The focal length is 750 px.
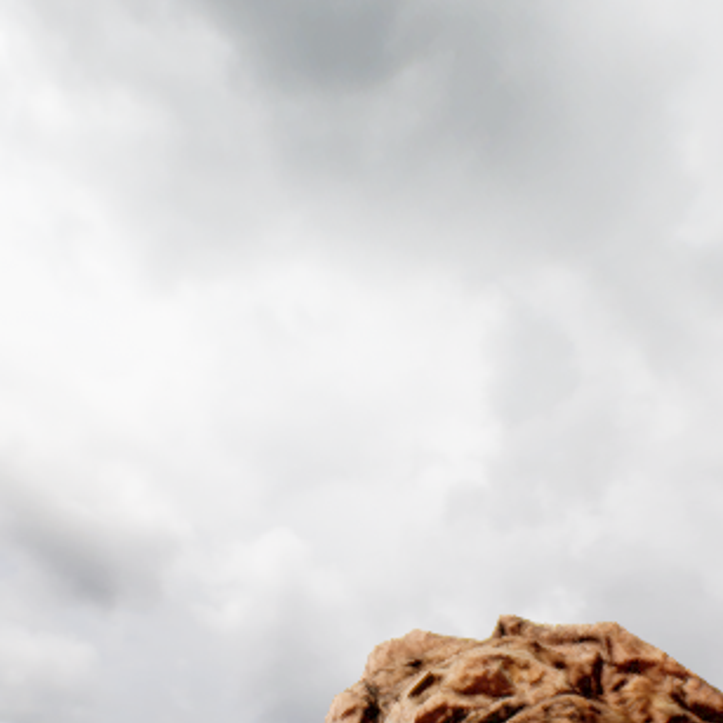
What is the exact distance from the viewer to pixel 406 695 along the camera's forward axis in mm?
27254

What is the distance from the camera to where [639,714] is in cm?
2937

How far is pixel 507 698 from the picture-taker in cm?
2687

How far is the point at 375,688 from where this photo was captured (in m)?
29.0

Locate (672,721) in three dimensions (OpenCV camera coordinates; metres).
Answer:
(13.01, 15.91, 28.91)

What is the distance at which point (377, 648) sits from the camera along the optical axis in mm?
32646

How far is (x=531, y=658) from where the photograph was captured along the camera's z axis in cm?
3004

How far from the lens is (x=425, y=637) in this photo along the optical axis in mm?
33838

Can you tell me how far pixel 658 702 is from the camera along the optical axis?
98.3 ft

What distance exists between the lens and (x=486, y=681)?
27374 millimetres
